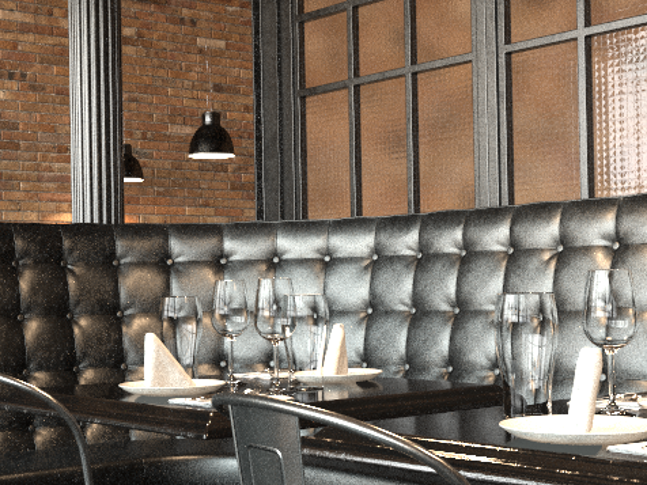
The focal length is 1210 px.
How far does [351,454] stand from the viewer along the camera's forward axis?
183 centimetres

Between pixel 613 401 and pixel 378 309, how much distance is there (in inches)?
71.4

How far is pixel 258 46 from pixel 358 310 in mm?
1659

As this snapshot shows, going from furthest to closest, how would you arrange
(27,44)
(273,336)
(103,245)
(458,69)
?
(27,44), (458,69), (103,245), (273,336)

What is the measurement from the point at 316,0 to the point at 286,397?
2.75m

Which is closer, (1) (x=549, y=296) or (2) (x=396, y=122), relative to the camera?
(1) (x=549, y=296)

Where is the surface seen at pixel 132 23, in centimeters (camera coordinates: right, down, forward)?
(-148, -169, 932)

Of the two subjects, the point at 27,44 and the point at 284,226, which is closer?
the point at 284,226

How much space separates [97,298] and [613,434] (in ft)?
8.34

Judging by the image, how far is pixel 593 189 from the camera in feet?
12.5

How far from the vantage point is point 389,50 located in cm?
451

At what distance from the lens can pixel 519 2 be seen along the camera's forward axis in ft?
13.3

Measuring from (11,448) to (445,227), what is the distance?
147cm

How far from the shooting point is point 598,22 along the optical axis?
3.80m

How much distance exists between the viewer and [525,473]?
1578 millimetres

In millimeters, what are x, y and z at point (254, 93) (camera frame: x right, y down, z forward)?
(-289, -625, 5058)

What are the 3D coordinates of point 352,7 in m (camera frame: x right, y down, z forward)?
(0.11, -0.90, 4.65)

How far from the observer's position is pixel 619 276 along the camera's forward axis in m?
1.99

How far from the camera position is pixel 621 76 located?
3.73m

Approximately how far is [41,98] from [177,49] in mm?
1303

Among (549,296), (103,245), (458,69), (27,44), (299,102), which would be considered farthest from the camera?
(27,44)

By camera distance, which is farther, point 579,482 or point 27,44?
point 27,44

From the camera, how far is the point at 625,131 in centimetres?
372
